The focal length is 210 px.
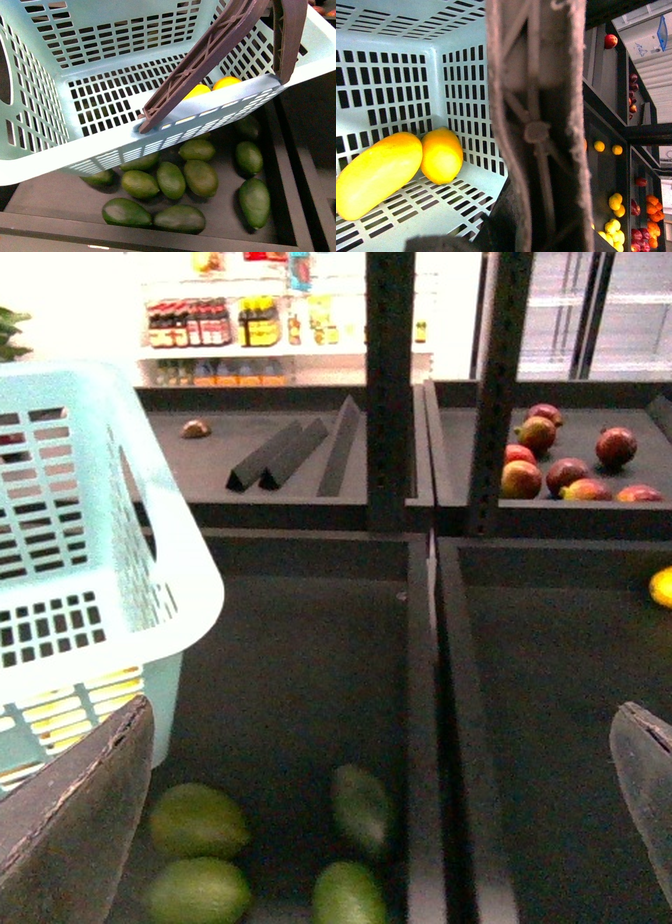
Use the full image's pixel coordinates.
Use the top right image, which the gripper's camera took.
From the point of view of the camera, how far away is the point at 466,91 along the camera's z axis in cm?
28.9

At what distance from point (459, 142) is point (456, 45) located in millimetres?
139

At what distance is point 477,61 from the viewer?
0.264 m

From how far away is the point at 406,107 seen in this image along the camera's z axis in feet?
0.966

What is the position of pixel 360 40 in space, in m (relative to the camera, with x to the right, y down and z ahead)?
(-0.169, -0.104, 0.245)

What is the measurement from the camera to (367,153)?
230 mm

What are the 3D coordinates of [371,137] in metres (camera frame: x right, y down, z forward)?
(-0.167, 0.011, 0.264)

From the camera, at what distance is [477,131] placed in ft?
0.969

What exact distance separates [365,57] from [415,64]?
64mm

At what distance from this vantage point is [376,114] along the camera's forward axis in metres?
0.265

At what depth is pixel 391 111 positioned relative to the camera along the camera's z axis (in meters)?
0.280

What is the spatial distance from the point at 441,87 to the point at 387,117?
8.8 cm

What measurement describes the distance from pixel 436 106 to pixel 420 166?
0.313 feet

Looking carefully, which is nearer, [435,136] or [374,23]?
[374,23]

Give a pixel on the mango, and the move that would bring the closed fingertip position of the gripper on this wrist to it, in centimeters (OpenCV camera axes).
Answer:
(375, 173), offset (-14.7, 2.9, 12.0)

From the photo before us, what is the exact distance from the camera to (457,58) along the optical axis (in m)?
0.284

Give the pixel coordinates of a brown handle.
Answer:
(538, 126)

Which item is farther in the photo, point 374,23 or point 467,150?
point 467,150
